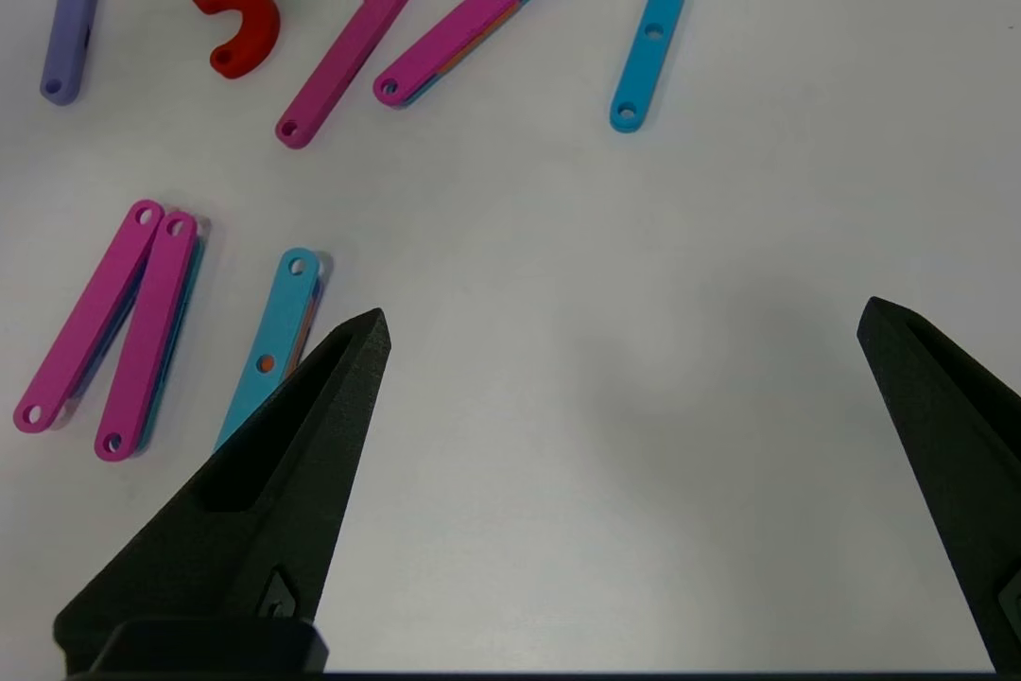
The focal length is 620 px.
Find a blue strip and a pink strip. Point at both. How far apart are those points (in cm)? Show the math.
Blue strip: pixel (637, 100), depth ≈ 31.3 cm
Pink strip: pixel (66, 362), depth ≈ 30.4 cm
Difference across the image ≈ 31.5 cm
Depth difference = 31.3 - 30.4 = 0.9 cm
Total distance = √(difference across the image² + depth difference²) = √(31.5² + 0.9²) = 31.5 cm
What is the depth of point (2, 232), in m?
0.34
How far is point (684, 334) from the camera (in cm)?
28.9
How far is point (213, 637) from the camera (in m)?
0.06
